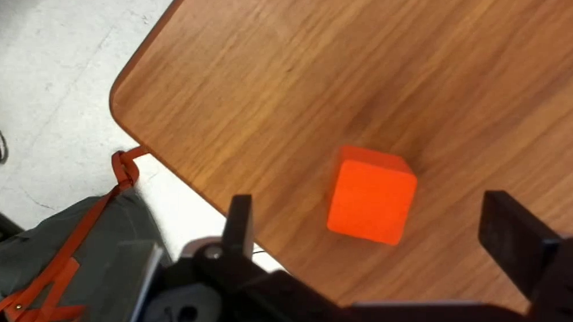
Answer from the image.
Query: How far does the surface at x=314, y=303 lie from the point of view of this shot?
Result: 8.7 centimeters.
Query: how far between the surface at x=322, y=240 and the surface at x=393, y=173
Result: 6.4 centimeters.
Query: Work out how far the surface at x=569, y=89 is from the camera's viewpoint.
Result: 17.1 centimeters.
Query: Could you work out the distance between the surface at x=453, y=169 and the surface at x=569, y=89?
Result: 5.6 centimeters.
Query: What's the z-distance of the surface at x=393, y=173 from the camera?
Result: 15.2 centimeters.
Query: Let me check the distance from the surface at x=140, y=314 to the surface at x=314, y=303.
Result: 3.7 centimeters.
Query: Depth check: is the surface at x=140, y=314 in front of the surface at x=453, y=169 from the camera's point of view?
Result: Yep.
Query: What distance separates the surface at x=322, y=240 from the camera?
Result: 20.2 centimeters.
